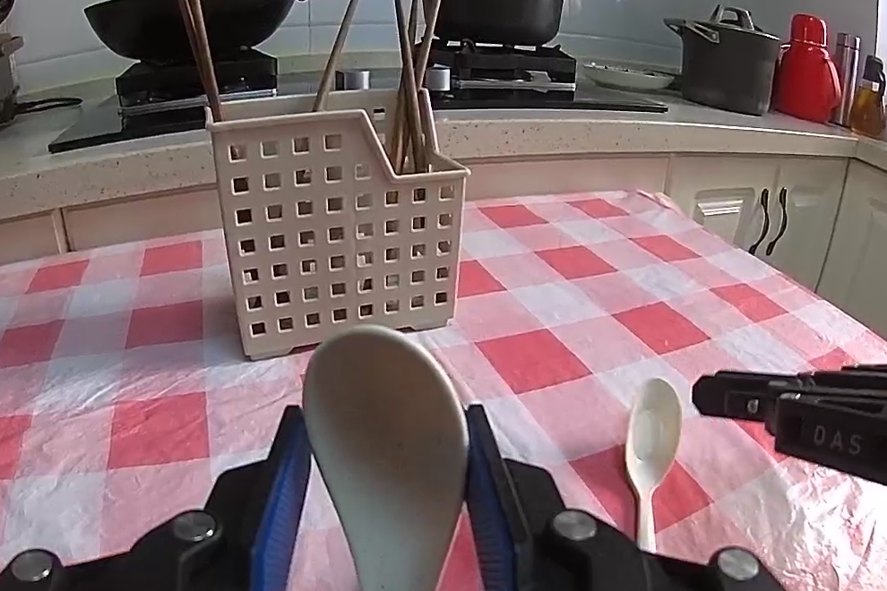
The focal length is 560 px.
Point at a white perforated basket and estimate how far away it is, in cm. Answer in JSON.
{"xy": [335, 242], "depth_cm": 31.5}
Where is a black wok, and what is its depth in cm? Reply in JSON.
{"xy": [142, 27], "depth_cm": 58.7}
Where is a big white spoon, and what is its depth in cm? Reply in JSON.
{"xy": [385, 419], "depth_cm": 11.2}
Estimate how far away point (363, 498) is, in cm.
11.1
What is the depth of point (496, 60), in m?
0.749
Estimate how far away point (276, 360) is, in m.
0.335
